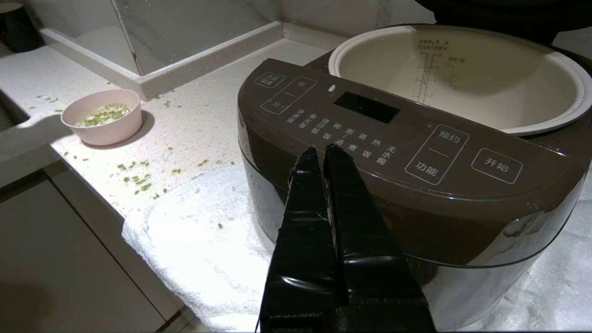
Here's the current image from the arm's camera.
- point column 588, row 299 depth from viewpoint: 29.0cm
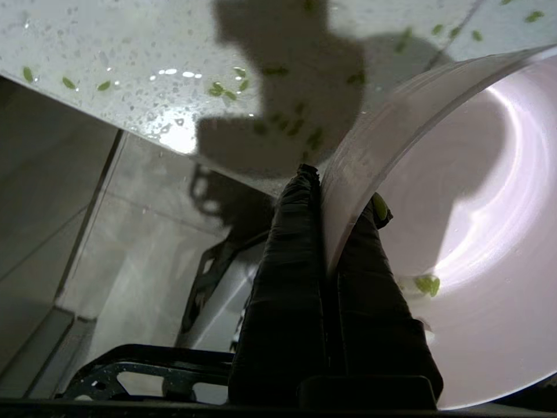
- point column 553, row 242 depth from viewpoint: 16.1cm
